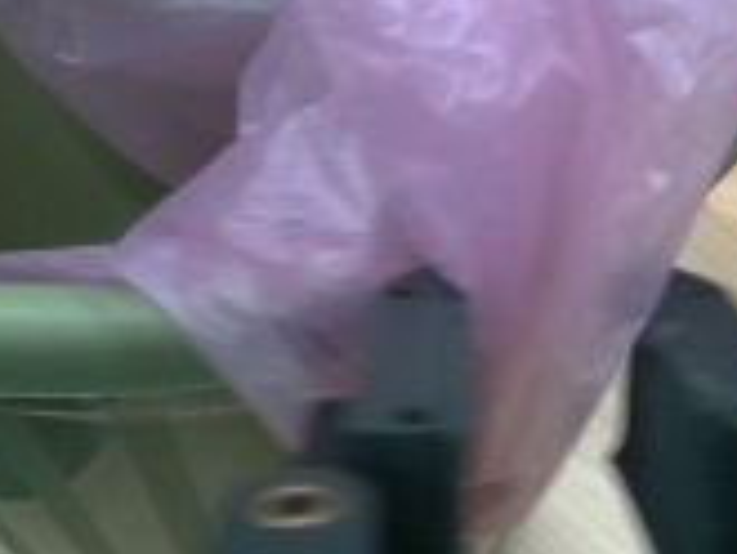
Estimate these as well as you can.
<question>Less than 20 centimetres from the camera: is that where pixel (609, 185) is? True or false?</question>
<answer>true</answer>
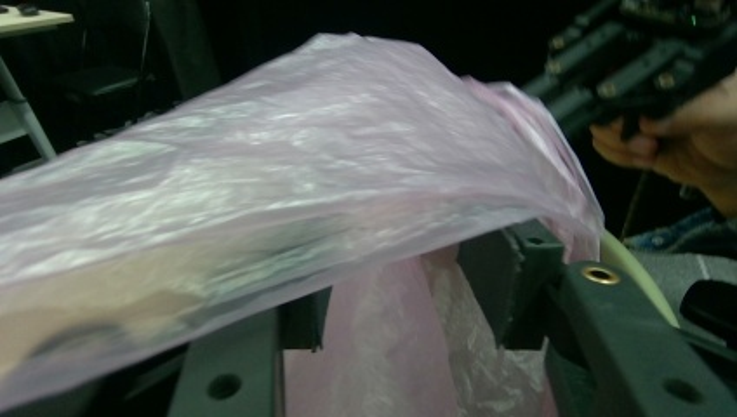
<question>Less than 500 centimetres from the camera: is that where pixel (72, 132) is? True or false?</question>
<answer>true</answer>
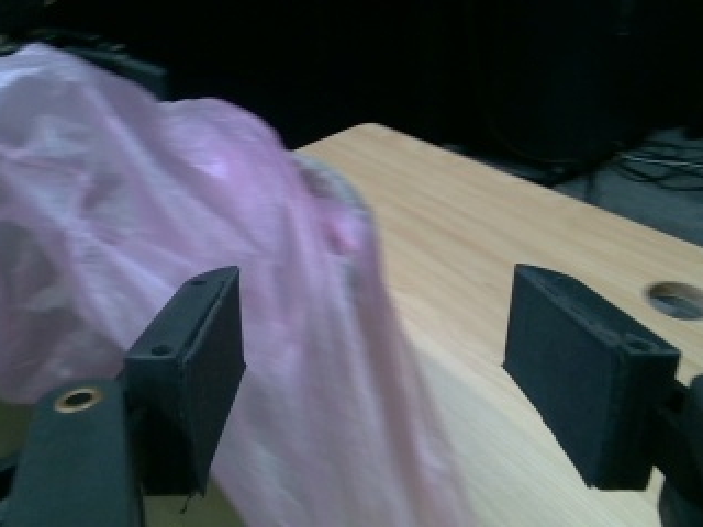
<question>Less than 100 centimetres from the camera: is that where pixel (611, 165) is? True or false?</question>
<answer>false</answer>
